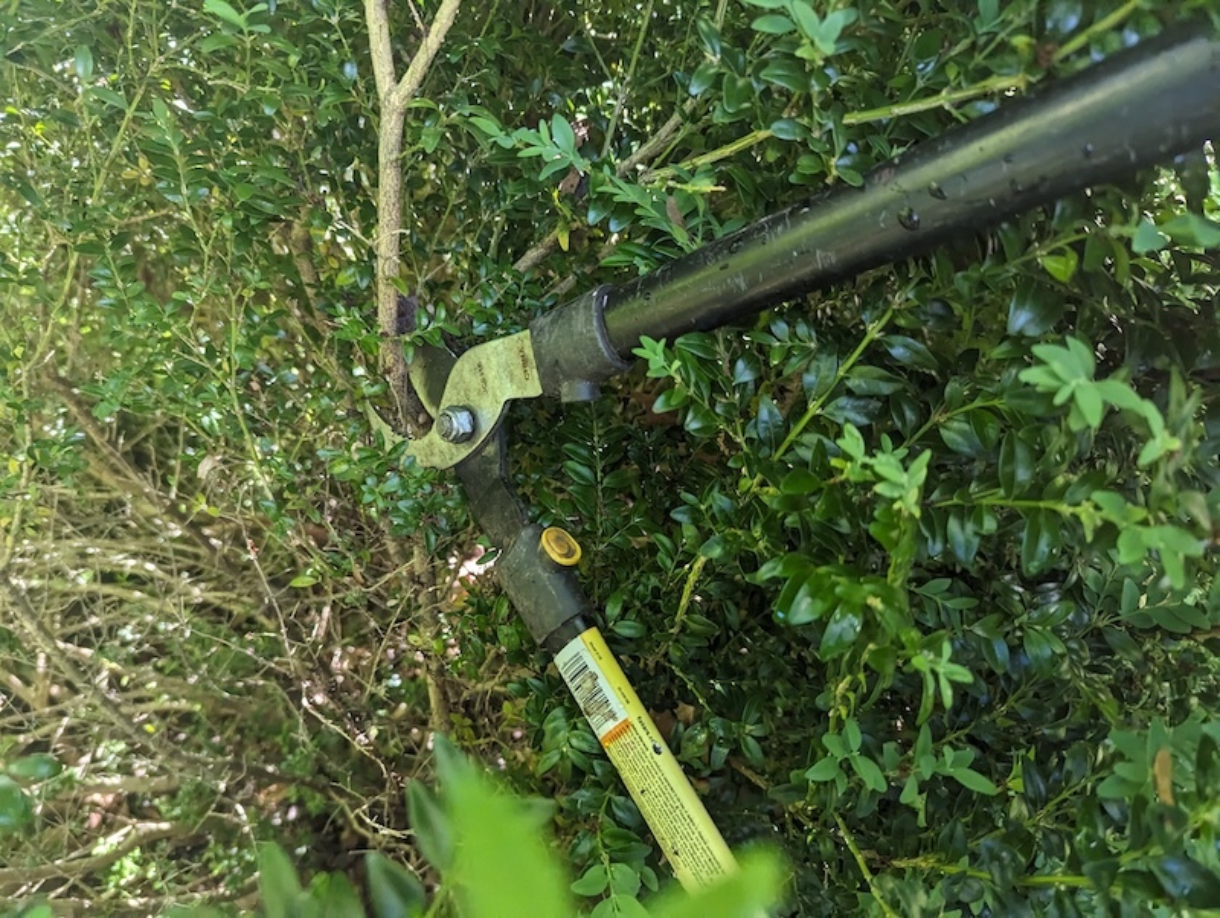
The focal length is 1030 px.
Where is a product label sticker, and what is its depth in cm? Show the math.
Pixel: (590, 688)
Opposite edges: (568, 645), (612, 729)
Span in pixels = sqrt((612 - 568)^2 + (729 - 645)^2) = 95 px
Physical span: about 5.5 cm
Distance from the camera = focal length * physical span / span in pixels = 1030 * 5.5 / 95 = 59.6 cm
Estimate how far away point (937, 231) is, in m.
0.430
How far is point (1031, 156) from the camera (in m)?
0.396
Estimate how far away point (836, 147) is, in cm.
45.3
